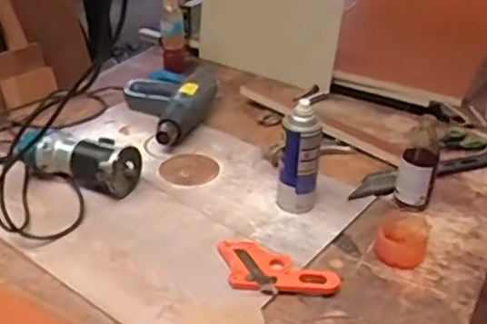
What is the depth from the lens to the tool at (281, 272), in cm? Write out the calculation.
Opposite edges: (224, 262), (340, 277)
Real span across the line of sight ≈ 16.9 cm
Span in pixels = √((340 − 224)² + (277 − 262)²) = 117 px
Focal length ≈ 580 px
Depth = focal length × real span ÷ span in pixels = 580 × 16.9 ÷ 117 = 83.8 cm
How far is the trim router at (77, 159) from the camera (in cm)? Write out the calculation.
Opposite edges: (18, 141), (139, 176)
Real span across the line of sight ≈ 22.2 cm
Span in pixels = √((139 − 18)² + (176 − 141)²) = 126 px
Depth = focal length × real span ÷ span in pixels = 580 × 22.2 ÷ 126 = 102.2 cm
